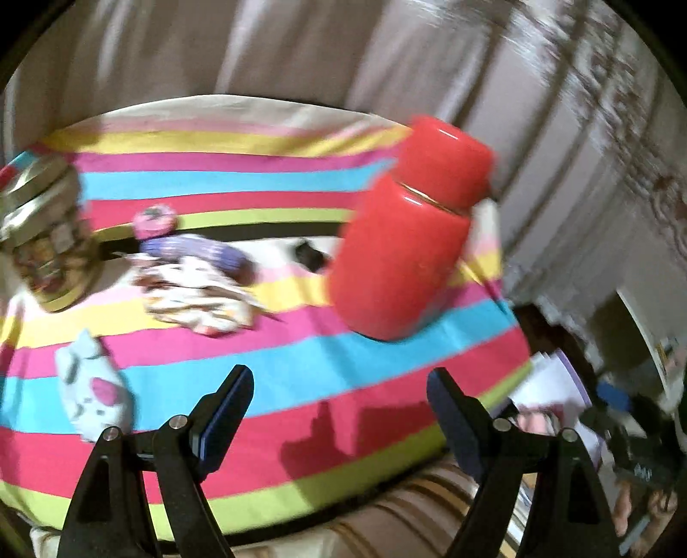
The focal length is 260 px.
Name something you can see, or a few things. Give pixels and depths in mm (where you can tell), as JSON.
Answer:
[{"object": "decorated tin jar", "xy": [43, 232]}, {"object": "striped cloth", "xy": [301, 365], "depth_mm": 258}, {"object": "tall red flask", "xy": [408, 232], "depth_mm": 206}, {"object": "crumpled patterned cloth", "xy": [198, 292], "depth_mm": 250}, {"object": "small pink tin", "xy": [155, 221], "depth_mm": 308}, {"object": "pale blue soft toy", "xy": [95, 386]}]

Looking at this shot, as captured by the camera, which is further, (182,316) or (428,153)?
(182,316)

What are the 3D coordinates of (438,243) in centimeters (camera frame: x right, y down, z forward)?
(8.3, -4.3, 20.8)

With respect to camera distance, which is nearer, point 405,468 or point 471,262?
point 405,468

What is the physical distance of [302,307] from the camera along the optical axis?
304 mm

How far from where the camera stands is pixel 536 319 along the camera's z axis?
1.53m

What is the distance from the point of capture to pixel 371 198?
224 millimetres

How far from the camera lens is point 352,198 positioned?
1.707 ft

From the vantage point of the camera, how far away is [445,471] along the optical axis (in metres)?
0.20

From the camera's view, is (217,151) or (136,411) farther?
(217,151)

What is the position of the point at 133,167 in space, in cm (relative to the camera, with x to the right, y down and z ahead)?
(-39.9, -24.8, 34.7)

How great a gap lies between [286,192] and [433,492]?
512mm

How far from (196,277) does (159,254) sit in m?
0.07

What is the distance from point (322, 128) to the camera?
1.649 feet

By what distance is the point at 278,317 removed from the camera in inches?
11.29

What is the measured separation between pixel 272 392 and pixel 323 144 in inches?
20.81

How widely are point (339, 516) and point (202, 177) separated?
55.6 cm

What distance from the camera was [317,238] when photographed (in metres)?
0.40
